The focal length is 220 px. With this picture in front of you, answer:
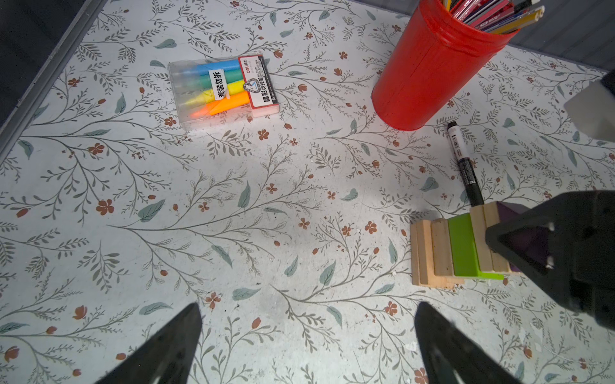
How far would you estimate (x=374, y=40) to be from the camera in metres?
0.416

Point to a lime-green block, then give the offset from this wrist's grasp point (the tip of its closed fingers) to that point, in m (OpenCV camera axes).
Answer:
[463, 247], offset (0.165, 0.003, 0.134)

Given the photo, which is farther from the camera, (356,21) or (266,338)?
(356,21)

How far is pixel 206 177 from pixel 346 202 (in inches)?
7.53

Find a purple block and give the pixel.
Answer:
(511, 212)

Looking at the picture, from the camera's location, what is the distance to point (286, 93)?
1.139ft

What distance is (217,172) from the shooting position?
29.0 centimetres

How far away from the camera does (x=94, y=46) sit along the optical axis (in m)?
0.320

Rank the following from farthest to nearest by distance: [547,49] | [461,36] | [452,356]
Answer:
1. [547,49]
2. [461,36]
3. [452,356]

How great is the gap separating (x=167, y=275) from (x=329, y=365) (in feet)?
0.674

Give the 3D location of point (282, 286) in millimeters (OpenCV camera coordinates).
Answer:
(-30, 105, 259)

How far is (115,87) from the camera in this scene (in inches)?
12.00

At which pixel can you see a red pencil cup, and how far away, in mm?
[430, 72], 267 mm

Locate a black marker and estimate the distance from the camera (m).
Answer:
[466,162], 0.342 m

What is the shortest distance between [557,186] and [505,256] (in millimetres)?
337

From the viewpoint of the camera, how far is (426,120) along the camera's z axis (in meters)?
0.347

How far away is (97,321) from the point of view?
8.74 inches

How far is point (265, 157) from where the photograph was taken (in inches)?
12.09

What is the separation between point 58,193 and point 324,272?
327mm

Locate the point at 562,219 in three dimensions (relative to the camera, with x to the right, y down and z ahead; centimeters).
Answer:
(16.6, 1.6, 14.0)

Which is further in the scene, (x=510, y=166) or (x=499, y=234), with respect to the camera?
(x=510, y=166)
